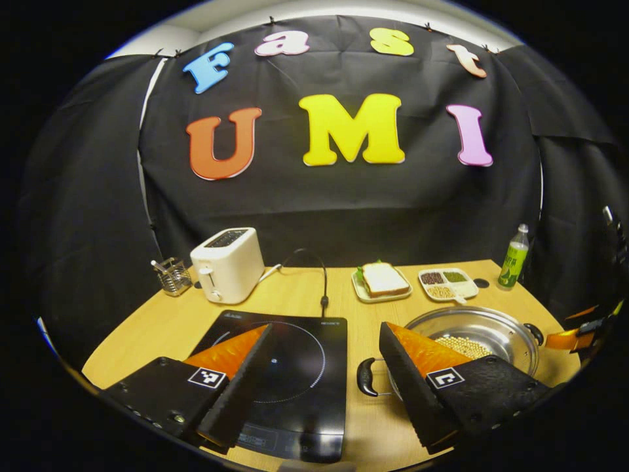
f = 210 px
Along the camera's viewing axis, the point at column 443, row 165 is 55.4 cm out.
The distance from the camera to the point at column 408, row 186 comes out to 59.6 cm.
The z-distance from the camera to the point at column 318, row 318 is 35.7 cm.
Depth comparison of the point at column 460, row 224 and the point at column 238, row 271: the farther is the point at column 460, row 224.
From the lens, the point at column 408, row 282 is about 44.9 cm away.
